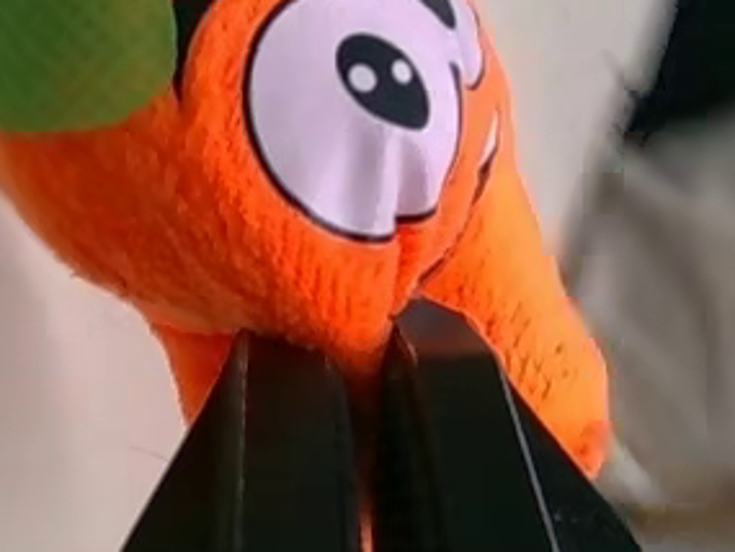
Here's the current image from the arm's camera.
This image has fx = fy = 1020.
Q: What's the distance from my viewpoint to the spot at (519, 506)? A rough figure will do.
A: About 3 in
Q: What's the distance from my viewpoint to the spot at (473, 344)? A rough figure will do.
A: About 3 in
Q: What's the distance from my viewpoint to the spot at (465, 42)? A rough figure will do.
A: About 4 in
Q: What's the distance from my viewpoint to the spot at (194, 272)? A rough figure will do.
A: About 3 in
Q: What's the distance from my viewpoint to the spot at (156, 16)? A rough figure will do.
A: About 3 in
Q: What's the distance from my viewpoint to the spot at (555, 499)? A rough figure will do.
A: About 3 in
